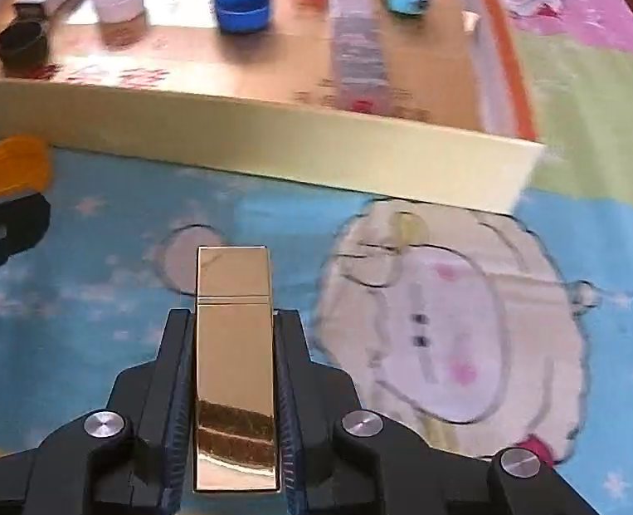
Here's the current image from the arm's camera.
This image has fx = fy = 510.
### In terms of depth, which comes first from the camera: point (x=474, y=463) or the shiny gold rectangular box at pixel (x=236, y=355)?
point (x=474, y=463)

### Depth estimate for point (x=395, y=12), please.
24.1 cm

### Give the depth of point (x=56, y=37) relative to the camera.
22.4 cm

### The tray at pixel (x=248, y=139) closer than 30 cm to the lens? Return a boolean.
true

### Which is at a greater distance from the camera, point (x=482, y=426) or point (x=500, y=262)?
point (x=500, y=262)

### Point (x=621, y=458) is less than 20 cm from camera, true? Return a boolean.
true

